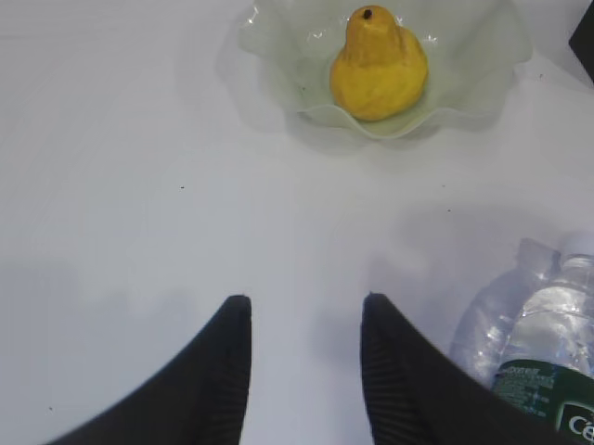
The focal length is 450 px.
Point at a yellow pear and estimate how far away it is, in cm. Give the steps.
Location: (378, 73)
Endpoints: (362, 118), (397, 24)
Span in the image = sqrt((397 - 362)**2 + (118 - 24)**2) = 100 px
Real span ~ 7.1 cm
Distance = focal length * real span / span in the image = 450 * 7.1 / 100 = 31.9 cm
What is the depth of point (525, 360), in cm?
23.2
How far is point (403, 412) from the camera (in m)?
0.08
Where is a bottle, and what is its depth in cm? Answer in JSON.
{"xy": [545, 375], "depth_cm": 22.0}
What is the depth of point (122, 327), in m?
0.29
